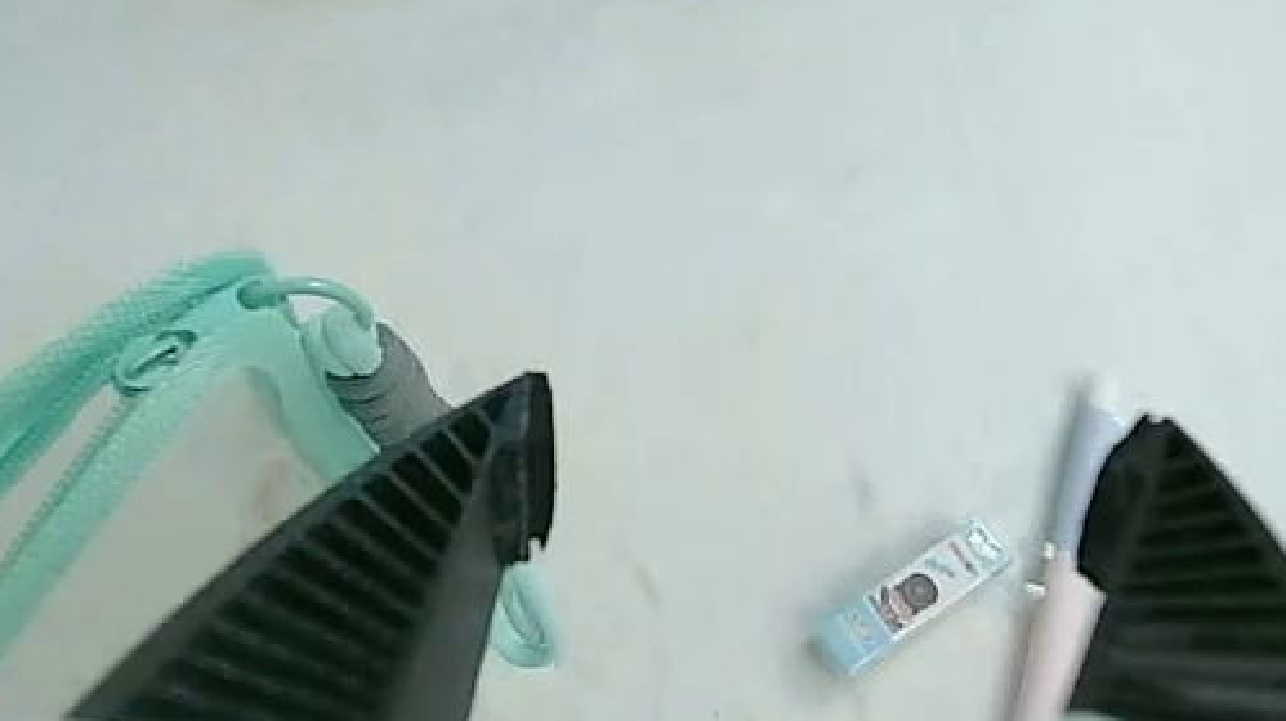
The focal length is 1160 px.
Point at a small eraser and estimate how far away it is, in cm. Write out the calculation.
Location: (862, 632)
Endpoints: (823, 658), (999, 541)
Size in pixels = √((999 - 823)² + (658 - 541)²) = 211 px
Physical size ≈ 6.3 cm
Distance from the camera = focal length · physical size / size in pixels = 1160 · 6.3 / 211 = 34.6 cm
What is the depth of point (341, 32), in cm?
46.0
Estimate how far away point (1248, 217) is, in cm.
39.3
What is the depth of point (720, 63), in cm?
44.1
